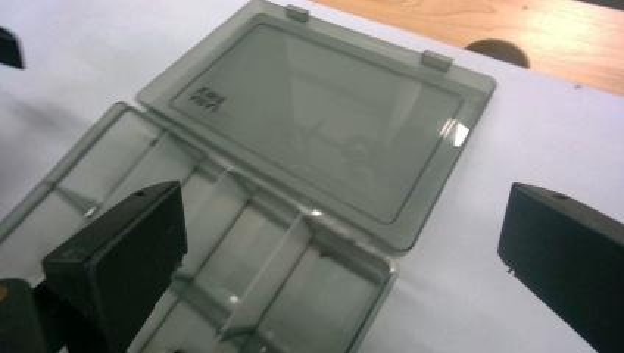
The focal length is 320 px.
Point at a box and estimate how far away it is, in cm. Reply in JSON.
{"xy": [303, 121], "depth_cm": 22.3}
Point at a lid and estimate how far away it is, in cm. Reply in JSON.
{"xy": [340, 113], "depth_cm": 22.2}
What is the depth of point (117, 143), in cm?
21.2
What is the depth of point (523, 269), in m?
0.084
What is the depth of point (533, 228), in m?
0.080
